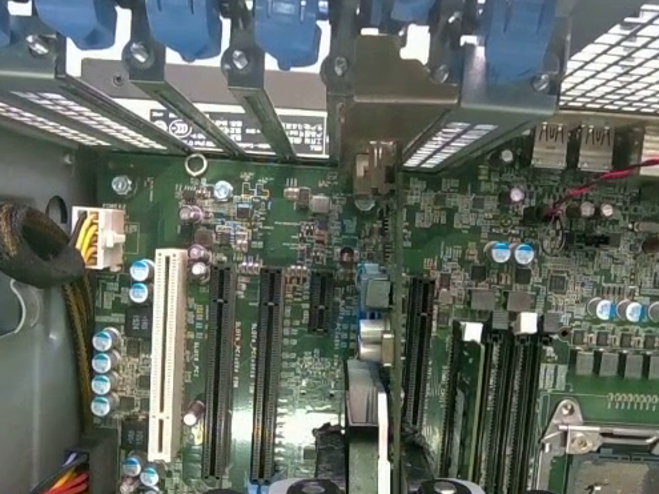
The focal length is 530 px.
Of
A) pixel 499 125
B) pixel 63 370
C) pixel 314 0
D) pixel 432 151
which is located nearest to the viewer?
pixel 314 0

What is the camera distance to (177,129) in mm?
166

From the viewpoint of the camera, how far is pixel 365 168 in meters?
0.19

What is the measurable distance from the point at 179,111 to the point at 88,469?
14.6 centimetres

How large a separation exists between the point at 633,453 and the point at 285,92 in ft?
0.69

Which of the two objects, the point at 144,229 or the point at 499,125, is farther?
the point at 144,229

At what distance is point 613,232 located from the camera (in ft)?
0.71

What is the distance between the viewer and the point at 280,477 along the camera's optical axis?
219 millimetres

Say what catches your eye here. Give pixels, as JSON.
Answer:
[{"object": "gpu", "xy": [364, 400]}]

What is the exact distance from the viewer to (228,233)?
0.713 ft

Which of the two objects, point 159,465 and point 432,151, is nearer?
point 432,151

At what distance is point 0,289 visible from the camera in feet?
0.56

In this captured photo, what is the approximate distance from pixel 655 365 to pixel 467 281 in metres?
0.09

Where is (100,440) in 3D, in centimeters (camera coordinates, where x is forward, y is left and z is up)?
(20.6, 9.2, -7.7)

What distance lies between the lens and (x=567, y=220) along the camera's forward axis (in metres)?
0.22

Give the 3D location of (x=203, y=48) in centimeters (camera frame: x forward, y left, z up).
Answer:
(10.2, 2.4, 3.8)

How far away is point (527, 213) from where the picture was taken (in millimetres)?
211

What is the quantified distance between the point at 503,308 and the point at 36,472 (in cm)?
19.4
